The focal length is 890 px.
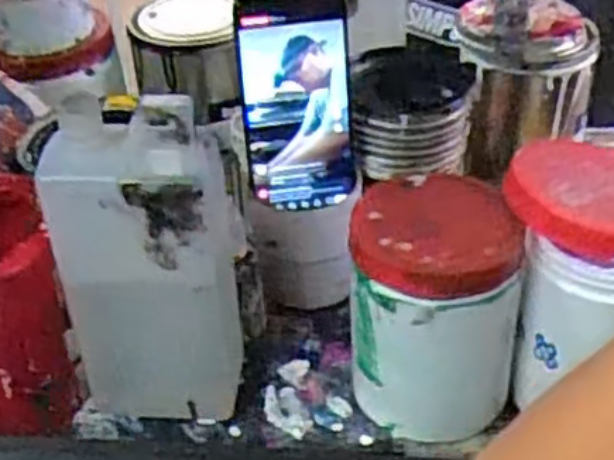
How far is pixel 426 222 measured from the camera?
51.1cm

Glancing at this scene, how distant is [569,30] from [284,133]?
25.9cm

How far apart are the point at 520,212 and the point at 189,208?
190 millimetres

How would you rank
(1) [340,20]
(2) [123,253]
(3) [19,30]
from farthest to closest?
(3) [19,30]
(1) [340,20]
(2) [123,253]

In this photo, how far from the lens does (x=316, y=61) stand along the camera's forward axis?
612 millimetres

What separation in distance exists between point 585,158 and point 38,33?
0.418 metres

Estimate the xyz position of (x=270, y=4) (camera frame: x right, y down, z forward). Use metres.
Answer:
(-0.024, -0.149, 0.588)

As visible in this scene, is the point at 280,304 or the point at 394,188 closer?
the point at 394,188

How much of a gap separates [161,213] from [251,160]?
0.522 ft

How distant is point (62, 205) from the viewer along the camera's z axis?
1.611 ft

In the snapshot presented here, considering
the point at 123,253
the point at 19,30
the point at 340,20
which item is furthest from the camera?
the point at 19,30

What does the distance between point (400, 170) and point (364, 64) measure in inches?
3.74

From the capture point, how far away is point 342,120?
2.073 ft

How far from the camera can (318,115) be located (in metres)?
0.627

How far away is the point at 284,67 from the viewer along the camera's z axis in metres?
0.608

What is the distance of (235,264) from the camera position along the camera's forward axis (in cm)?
59.5

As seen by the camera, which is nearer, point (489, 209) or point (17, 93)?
point (489, 209)

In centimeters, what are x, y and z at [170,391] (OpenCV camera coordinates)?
(-8.9, 10.5, 57.3)

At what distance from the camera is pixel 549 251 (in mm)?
512

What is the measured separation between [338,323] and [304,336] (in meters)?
0.028

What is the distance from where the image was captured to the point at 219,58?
73.3 centimetres

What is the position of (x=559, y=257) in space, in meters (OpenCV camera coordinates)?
(0.144, 0.016, 0.509)

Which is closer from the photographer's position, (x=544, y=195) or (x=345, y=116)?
(x=544, y=195)
